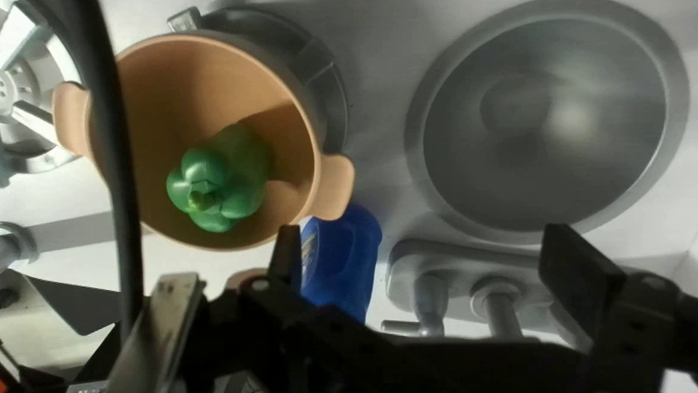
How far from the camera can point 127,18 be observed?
0.269 meters

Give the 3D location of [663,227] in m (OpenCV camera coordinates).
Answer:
(0.210, 0.021, 0.298)

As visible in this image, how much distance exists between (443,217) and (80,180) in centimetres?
26.9

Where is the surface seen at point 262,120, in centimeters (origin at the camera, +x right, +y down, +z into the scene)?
(-5.1, -4.5, 25.9)

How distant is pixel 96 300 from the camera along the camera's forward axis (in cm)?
57.5

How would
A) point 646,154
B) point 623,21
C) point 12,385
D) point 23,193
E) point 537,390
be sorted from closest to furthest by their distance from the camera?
point 537,390, point 623,21, point 646,154, point 23,193, point 12,385

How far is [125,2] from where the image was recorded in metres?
0.264

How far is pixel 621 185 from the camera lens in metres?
0.287

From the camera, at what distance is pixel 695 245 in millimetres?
300

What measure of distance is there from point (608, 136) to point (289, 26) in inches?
8.19

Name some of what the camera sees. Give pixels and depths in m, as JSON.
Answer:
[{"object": "green pepper", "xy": [217, 180], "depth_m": 0.218}, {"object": "tan bowl", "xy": [169, 80], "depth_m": 0.245}]

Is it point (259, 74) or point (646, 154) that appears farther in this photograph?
point (646, 154)

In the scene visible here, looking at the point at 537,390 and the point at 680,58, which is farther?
the point at 680,58

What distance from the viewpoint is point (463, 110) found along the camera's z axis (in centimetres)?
28.1

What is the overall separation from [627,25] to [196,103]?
0.797ft

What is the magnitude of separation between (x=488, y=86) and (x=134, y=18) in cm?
22.0

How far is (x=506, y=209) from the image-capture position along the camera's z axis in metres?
0.304

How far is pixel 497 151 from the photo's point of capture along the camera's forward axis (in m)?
0.295
